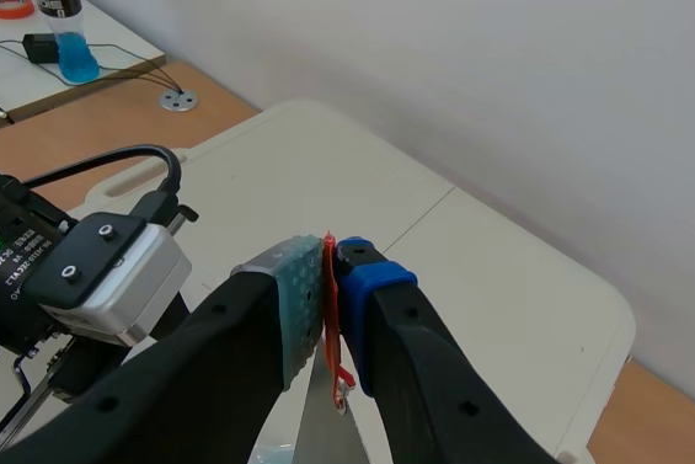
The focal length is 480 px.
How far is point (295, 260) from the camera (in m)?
0.11
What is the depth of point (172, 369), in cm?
7.1
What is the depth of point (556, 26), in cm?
57.5
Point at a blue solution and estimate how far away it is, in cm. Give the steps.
Position in the image: (78, 64)
Edge pixels: (59, 65), (89, 50)
Apparent span = √((89 - 59)² + (65 - 50)²) = 34 px
Actual span ≈ 6.4 cm
Depth = focal length · actual span / apparent span = 480 · 6.4 / 34 = 90.4 cm
